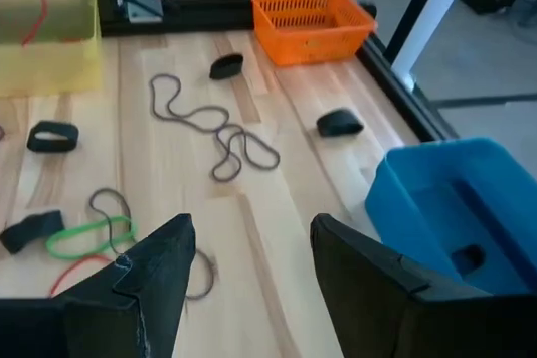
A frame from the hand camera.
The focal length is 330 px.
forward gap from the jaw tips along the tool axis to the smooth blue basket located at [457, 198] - 8.5 inches
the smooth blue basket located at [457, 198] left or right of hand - right
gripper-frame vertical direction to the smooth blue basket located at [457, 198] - down
